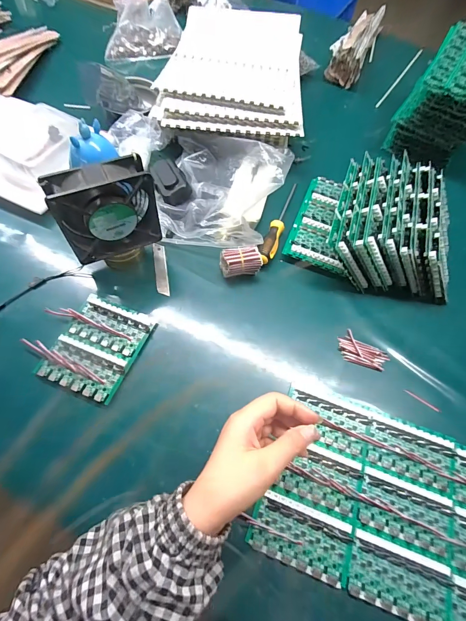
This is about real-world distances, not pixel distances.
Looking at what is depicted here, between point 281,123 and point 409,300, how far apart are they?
36.4cm

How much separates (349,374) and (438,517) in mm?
175

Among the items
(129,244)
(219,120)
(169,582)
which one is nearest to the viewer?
(169,582)

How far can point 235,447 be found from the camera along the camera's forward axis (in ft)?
0.867

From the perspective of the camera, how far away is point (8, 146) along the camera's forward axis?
49.9 centimetres

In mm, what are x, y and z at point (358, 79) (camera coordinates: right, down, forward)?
(279, -513, 700)

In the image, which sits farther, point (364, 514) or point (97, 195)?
point (97, 195)

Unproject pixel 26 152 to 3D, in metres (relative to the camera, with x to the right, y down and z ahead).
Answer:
(-0.332, -0.255, 0.505)

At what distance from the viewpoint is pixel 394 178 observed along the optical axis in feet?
1.584

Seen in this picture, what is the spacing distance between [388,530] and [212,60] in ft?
2.637

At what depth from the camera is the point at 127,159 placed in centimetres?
38.3

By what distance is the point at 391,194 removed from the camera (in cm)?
46.2

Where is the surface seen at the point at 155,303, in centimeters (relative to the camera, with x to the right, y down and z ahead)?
(-11.2, -1.0, 45.3)

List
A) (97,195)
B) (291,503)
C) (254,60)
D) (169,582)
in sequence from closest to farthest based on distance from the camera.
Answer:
(169,582) → (291,503) → (97,195) → (254,60)

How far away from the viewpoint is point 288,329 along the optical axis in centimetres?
44.7

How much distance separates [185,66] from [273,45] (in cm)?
20.3

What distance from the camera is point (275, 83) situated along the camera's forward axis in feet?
1.905

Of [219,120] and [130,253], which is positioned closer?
[130,253]

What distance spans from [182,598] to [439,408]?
1.166ft

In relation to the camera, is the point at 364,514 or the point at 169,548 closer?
the point at 169,548

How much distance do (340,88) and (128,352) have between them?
29.33 inches

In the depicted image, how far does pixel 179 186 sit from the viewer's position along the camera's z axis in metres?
0.507

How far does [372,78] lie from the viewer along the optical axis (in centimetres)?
72.7
